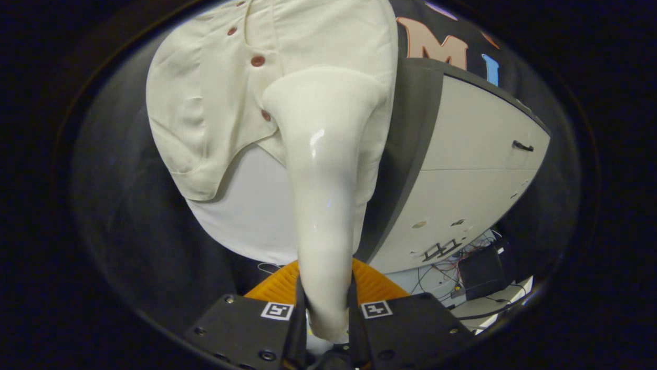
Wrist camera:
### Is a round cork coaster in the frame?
no

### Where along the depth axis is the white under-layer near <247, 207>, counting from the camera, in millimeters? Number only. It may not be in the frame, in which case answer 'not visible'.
255

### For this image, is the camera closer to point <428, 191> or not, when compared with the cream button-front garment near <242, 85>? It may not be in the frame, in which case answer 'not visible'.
no

